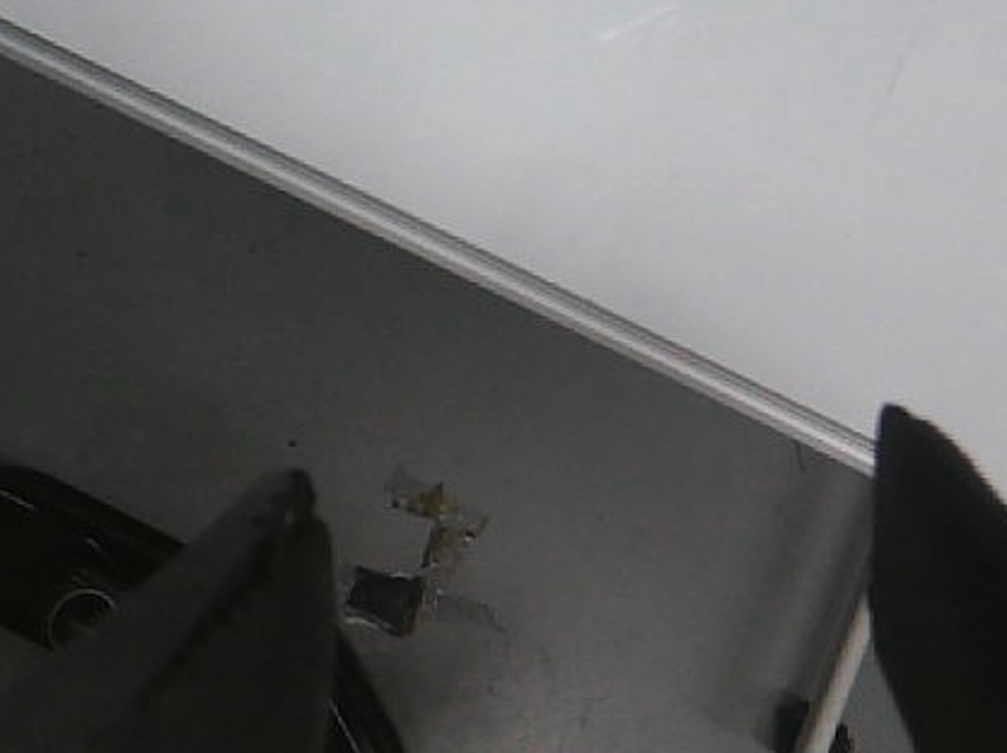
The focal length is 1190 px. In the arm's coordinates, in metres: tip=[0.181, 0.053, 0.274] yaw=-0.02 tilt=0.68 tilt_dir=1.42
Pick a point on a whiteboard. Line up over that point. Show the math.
Whiteboard: pixel (853, 42)
Going straight down, the gripper lands at: (493, 610)
Offset right in the picture ≈ 0.099 m
Offset up in the picture ≈ 0.160 m
Picture right, in the arm's axes = (cos(yaw), sin(yaw)) = (cos(-0.02), sin(-0.02)) = (1.000, -0.020)
Picture up, in the arm's axes = (-sin(yaw), cos(yaw)) = (0.020, 1.000)
Move = offset right × picture right + offset up × picture up = 0.099 × (1.000, -0.020) + 0.160 × (0.020, 1.000) = (0.102, 0.158) m
New position = tip + move = (0.181, 0.053) + (0.102, 0.158) = (0.283, 0.211) m
Length of the move = √(0.102² + 0.158²) = 0.188 m
Lined up before the move (within 0.02 m)? 0.188 ≥ 0.02, so no
